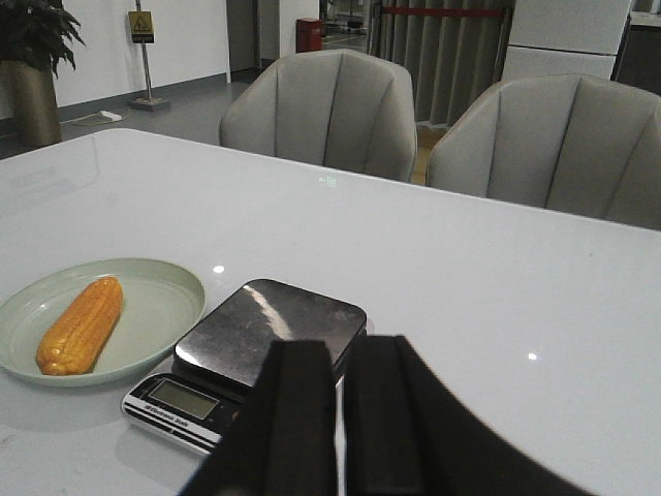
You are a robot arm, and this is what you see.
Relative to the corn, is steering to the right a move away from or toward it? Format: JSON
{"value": "away from"}

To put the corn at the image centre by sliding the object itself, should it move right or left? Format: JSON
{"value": "right"}

